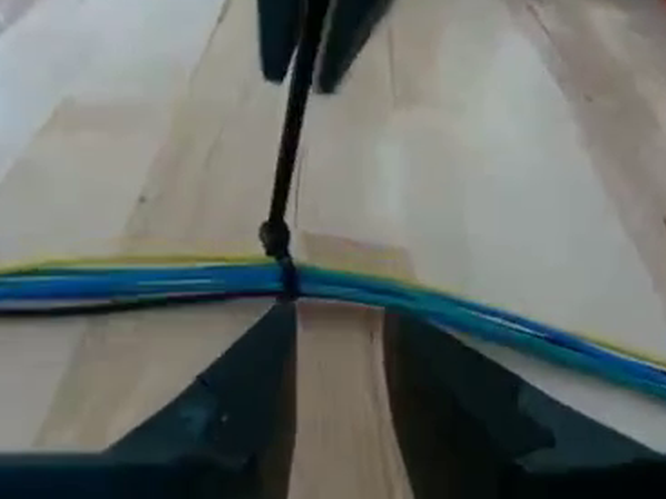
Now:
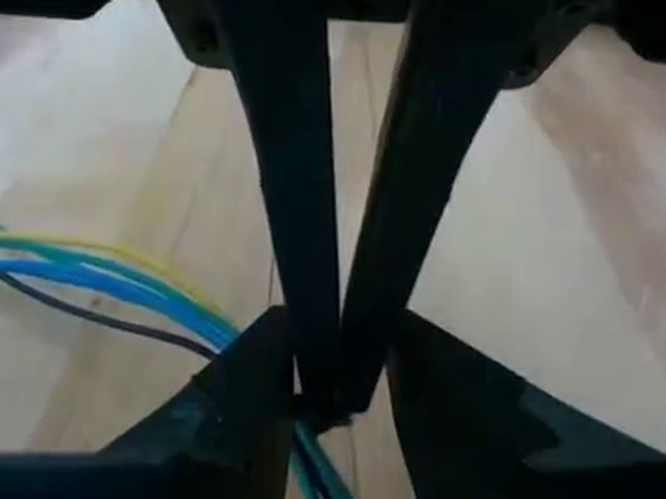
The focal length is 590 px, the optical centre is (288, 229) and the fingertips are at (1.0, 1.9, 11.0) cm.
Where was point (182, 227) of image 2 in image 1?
[212, 149]
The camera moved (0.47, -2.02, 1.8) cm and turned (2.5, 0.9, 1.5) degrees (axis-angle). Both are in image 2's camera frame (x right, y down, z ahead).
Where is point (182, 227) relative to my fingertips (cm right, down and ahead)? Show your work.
In image 1: (212, 149)
Lens distortion: small
Corrected for the turn = (212, 149) rotated by (-2.5, -0.9, -1.5) degrees = (201, 177)
Shift in y = 177 - 227 = -50 px
Pixels from centre = 177 - 229 = -52 px
Depth = (focal length · move down - pixels from centre · move ahead) / shift = (590 · (-2.02) - (-52) · 1.8) / (-50) = (-1191.8 - (-93.6)) / (-50) = -1098.2 / (-50) = 22.0 cm
Right of the camera = (x - centre x) · depth / focal length = (182 - 288) · 22.0 / 590 = -4.0 cm
Down from the camera = (y - centre y) · depth / focal length = (227 - 229) · 22.0 / 590 = -0.1 cm
From the fingertips = (right, down, depth) - fingertips = (-4.0, -0.1, 22.0) - (1.0, 1.9, 11.0) = (-5.0, -2.0, 11.0) cm
Between the fingers? no
